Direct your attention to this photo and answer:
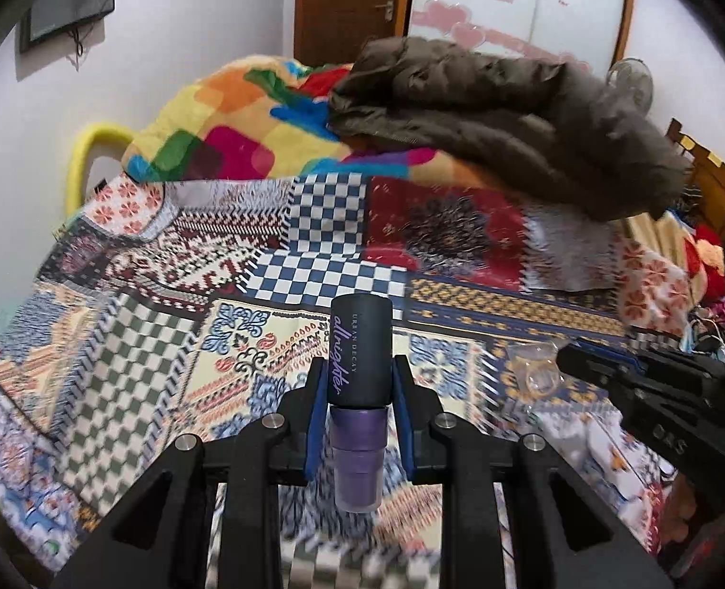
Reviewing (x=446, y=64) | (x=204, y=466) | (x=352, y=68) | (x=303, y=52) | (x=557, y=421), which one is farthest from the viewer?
(x=303, y=52)

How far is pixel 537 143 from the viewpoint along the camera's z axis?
26.5cm

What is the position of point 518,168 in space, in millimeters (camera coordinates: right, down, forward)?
(186, -148, 288)

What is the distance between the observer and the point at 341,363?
10.4 centimetres

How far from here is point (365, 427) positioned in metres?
0.10

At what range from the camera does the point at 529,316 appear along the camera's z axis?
0.837 ft

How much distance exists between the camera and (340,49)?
5.985 ft

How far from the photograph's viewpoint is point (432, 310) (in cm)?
25.3

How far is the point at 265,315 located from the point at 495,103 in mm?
355

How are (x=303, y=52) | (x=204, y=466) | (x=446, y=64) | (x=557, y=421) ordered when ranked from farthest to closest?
(x=303, y=52), (x=446, y=64), (x=557, y=421), (x=204, y=466)

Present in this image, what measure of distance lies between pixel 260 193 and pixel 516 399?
394 mm

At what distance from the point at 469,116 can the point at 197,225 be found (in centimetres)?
41.8

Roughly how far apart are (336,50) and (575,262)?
101.82 inches

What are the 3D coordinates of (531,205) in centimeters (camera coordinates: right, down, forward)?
(21.4, -11.2, 31.3)

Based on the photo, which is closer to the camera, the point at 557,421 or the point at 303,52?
the point at 557,421

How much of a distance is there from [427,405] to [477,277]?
0.28 meters

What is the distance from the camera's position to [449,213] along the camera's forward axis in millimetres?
331

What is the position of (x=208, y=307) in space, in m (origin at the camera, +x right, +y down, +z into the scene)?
(-0.143, 0.012, 0.245)

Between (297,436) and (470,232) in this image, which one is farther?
(470,232)

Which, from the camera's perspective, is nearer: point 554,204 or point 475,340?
point 475,340

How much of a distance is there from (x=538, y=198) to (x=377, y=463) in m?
0.36

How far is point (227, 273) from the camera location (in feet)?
0.89

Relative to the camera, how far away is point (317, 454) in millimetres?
75
